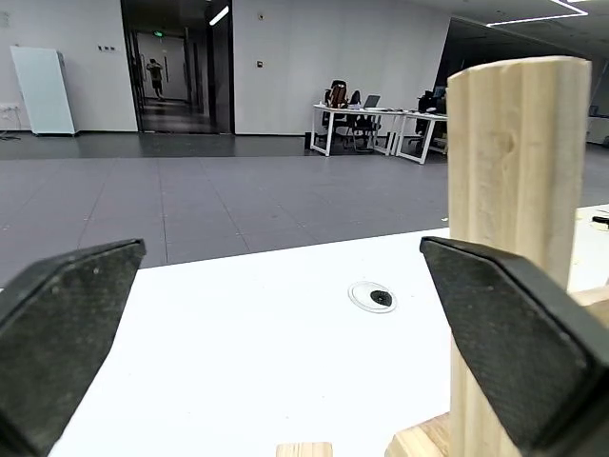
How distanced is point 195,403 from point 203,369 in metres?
0.029

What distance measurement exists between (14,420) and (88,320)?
0.025 metres

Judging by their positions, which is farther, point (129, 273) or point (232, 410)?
point (232, 410)

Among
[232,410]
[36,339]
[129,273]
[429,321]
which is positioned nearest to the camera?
[36,339]

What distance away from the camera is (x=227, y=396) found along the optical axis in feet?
0.737

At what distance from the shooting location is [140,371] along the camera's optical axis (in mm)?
237

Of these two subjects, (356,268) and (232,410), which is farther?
(356,268)

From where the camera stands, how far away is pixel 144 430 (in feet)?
0.649

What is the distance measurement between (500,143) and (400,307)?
26.7cm

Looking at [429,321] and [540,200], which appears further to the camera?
[429,321]

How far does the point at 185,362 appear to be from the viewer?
0.818 ft

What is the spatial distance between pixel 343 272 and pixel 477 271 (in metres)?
0.325

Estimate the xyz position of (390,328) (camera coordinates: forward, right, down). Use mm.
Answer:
(305, 95, 94)

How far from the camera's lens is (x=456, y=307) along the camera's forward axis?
0.261ft

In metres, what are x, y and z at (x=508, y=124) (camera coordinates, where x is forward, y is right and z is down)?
(0.096, 0.069, -0.039)

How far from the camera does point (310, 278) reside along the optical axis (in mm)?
373

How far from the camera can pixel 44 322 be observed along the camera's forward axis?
6.0 centimetres

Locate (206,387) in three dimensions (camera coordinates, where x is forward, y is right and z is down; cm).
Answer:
(23.0, -7.5, 11.8)

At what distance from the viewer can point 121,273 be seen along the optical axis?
86mm

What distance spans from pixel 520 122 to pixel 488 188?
0.023 m

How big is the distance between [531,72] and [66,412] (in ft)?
0.508

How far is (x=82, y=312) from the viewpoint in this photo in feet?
0.232

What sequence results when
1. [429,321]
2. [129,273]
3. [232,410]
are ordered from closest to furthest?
1. [129,273]
2. [232,410]
3. [429,321]
